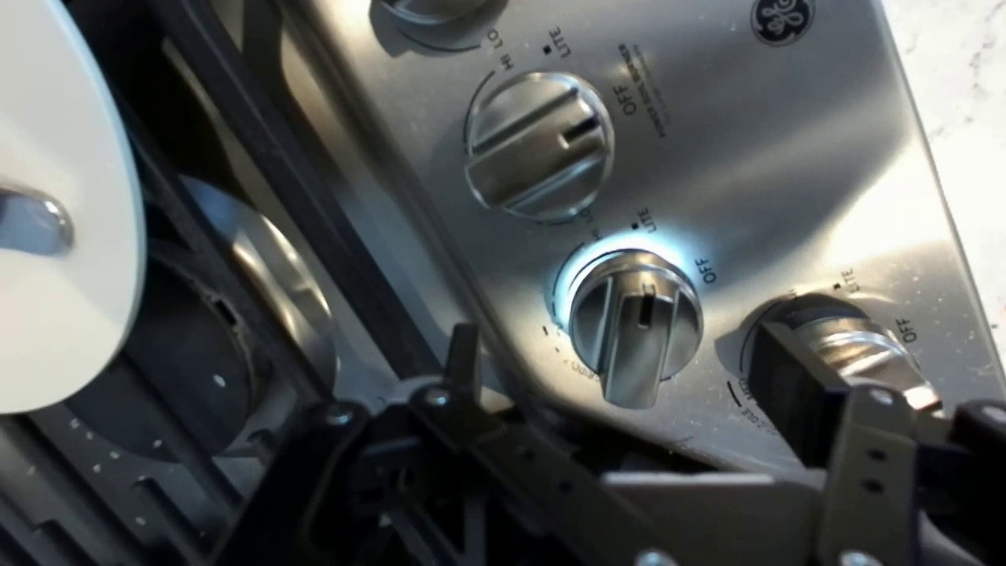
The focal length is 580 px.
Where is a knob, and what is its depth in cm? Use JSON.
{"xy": [539, 124], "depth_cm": 14.8}
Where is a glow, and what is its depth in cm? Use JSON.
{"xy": [630, 240], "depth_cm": 19.5}
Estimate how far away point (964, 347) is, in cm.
19.0
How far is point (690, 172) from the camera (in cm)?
18.4
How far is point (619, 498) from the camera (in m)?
0.082
